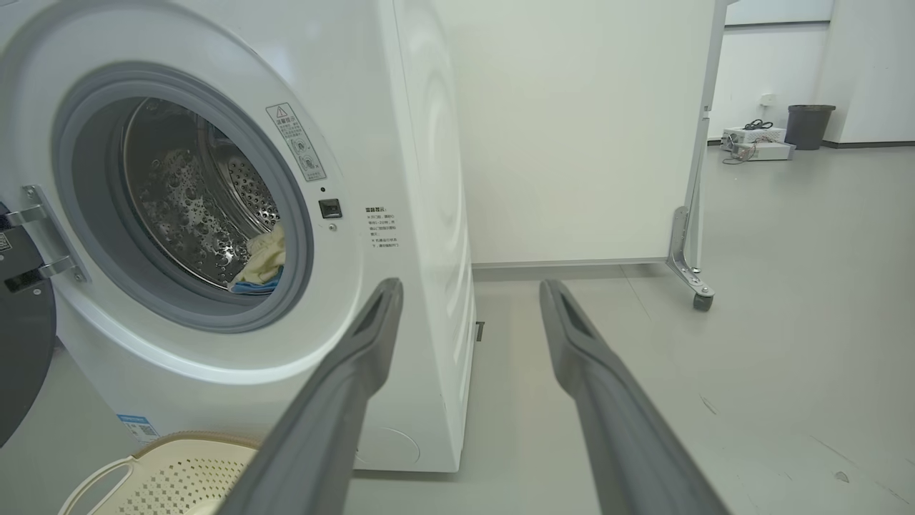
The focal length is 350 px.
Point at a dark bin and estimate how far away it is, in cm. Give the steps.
Position in the image: (808, 116)
Edges: (787, 124), (825, 128)
Size in the image = sqrt((825 - 787)^2 + (128 - 124)^2) = 38 px
True size: about 28.3 cm
Distance from the camera = focal length * true size / size in the image = 350 * 28.3 / 38 = 260.7 cm
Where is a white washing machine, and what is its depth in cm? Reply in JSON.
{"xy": [173, 158], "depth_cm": 68.0}
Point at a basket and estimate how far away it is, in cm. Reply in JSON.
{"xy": [186, 469], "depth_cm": 55.5}
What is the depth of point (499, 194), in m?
1.000
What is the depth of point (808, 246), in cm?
116.0
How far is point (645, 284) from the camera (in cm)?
107.2
